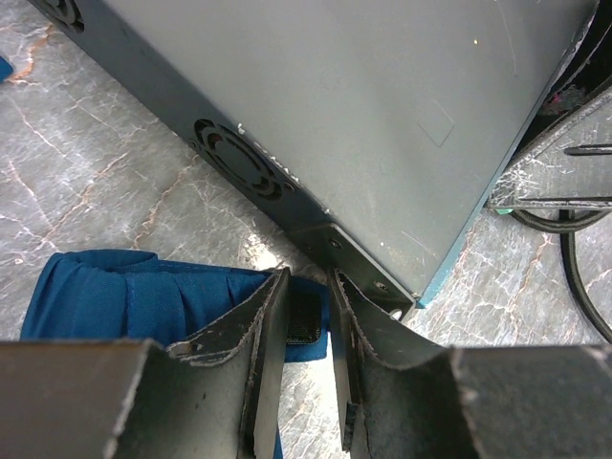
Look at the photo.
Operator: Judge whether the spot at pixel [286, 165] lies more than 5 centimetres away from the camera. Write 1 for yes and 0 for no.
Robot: 1
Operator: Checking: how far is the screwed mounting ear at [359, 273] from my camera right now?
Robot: 13.7 centimetres
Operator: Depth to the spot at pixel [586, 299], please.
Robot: 22.3 centimetres
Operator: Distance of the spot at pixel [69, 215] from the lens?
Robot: 12.7 centimetres
